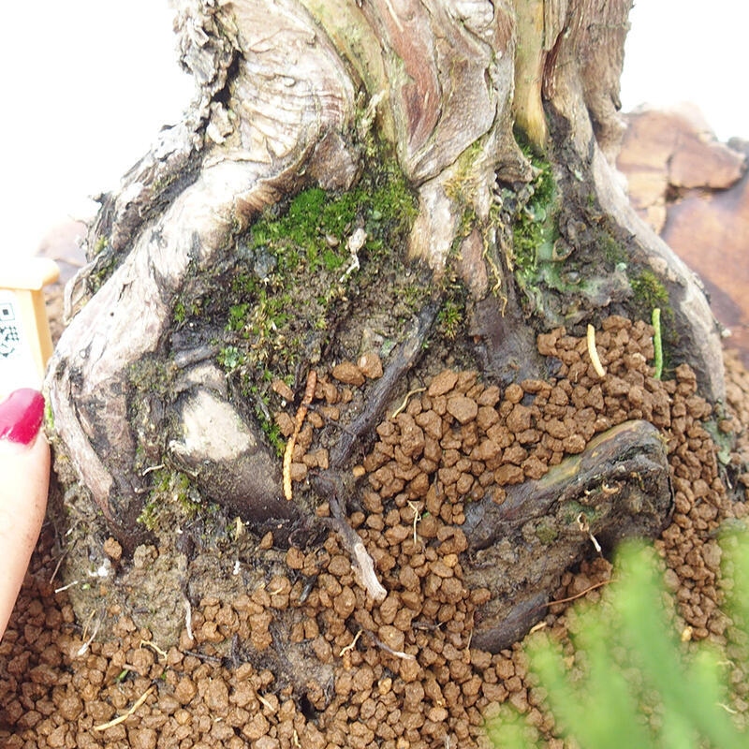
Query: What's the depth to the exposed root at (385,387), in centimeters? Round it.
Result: 28
